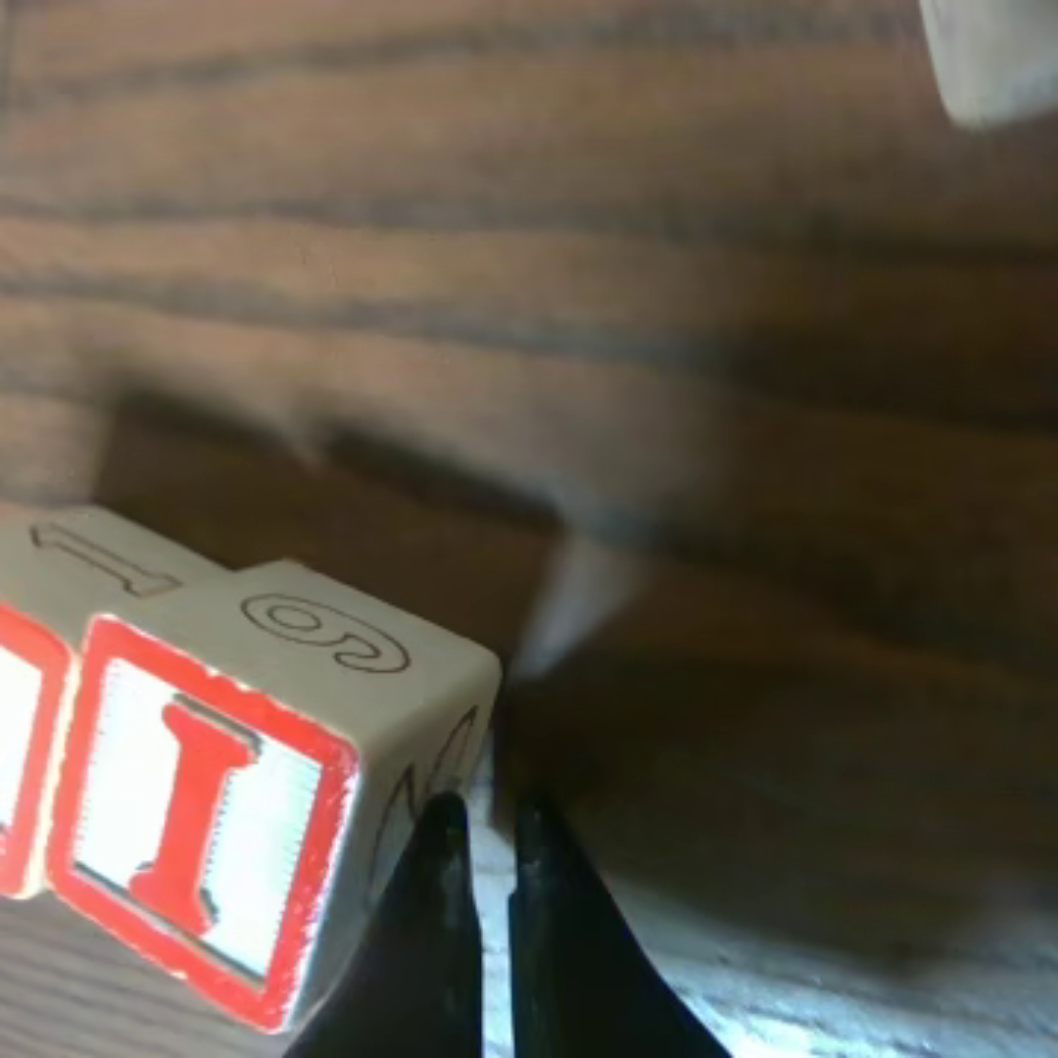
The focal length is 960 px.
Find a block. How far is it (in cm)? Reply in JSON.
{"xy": [283, 703], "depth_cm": 7.8}
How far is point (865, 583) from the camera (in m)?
0.087
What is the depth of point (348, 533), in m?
0.107
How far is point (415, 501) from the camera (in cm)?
10.4
